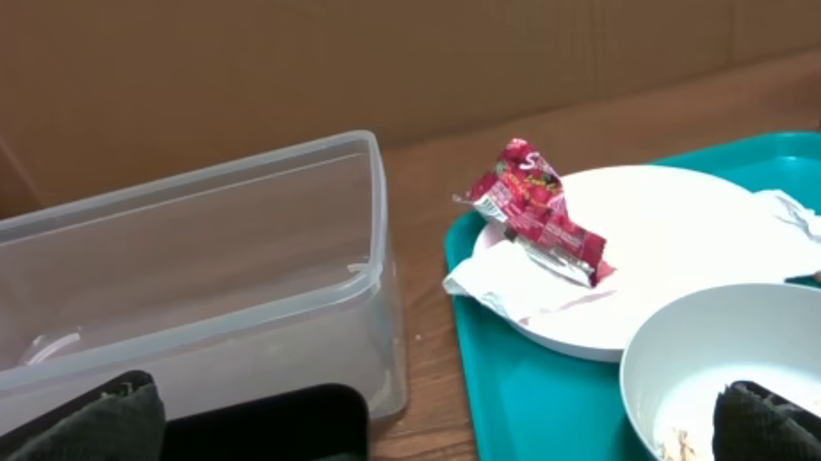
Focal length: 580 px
> How far forward must the end effector still travel before its fingertips draw even with the red wrapper at (517, 196)?
27.7 centimeters
> How far forward must the end effector still travel before its fingertips draw even with the white napkin at (798, 242)?
19.3 centimeters
> How far forward must the end effector still travel before its fingertips draw even with the white bowl at (786, 337)?
13.4 centimeters
> How much left-right adjustment before the fingers are lined up with the red wrapper at (517, 196)?
5.0 centimeters to the right
> Give me the side offset to the white bowl at (786, 337), measured from the fingertips.
15.5 centimeters to the right
